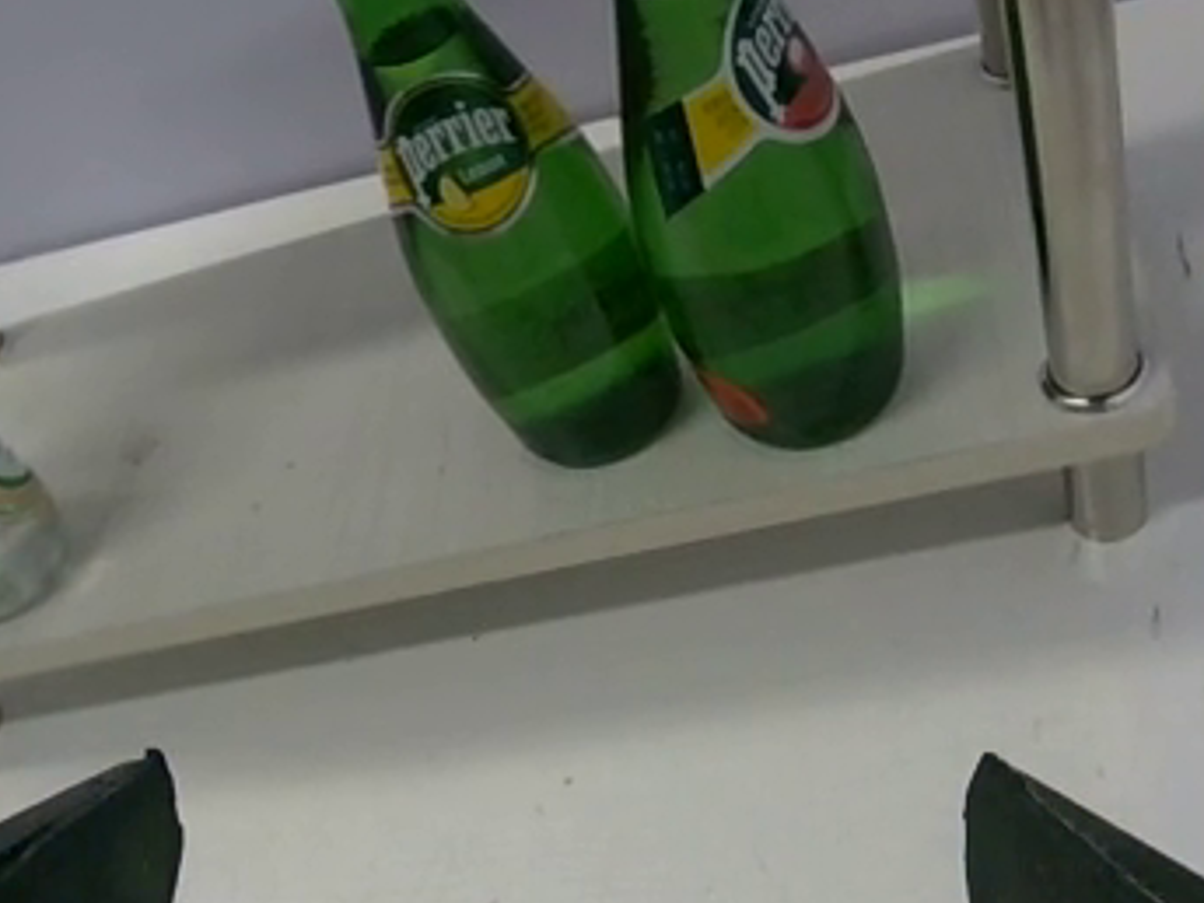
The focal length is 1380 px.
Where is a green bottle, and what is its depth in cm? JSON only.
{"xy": [519, 243], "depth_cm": 37.7}
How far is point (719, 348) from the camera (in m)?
0.39
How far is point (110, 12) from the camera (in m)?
0.66
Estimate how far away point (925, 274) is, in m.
0.45
